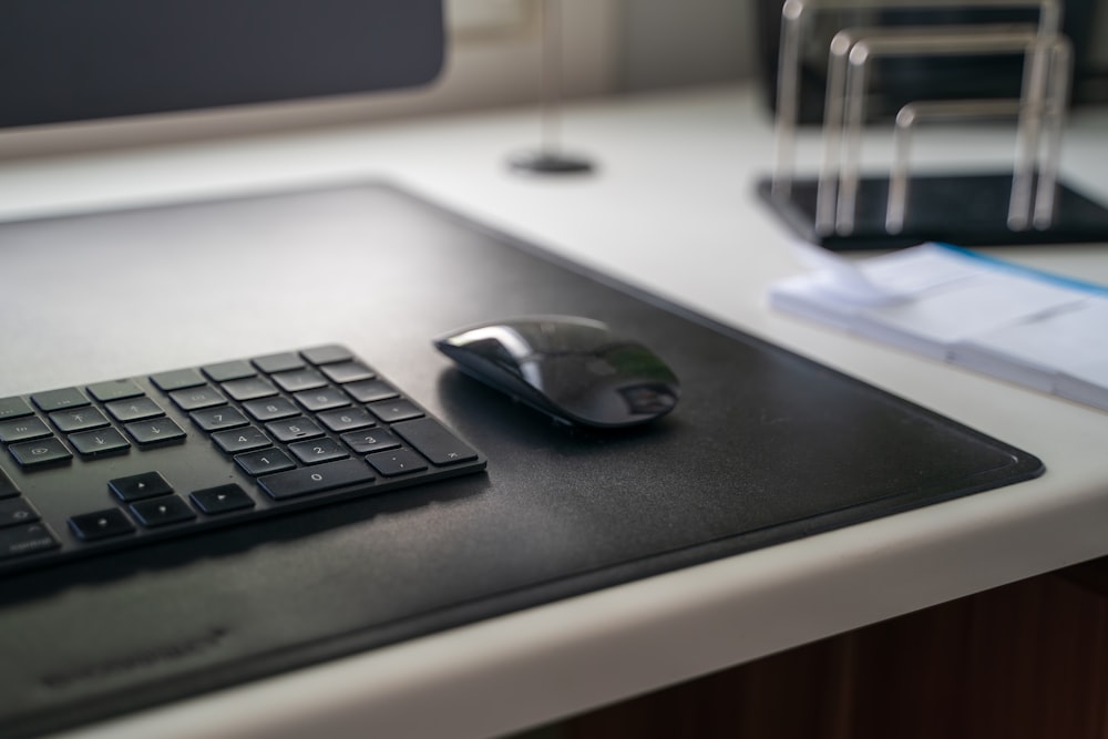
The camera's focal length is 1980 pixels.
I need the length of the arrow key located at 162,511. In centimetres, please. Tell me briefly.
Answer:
2 cm or so.
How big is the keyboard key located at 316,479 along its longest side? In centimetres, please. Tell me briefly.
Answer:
Best guess, 4 cm.
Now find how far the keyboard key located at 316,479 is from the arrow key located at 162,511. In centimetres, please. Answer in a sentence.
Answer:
They're about 5 cm apart.
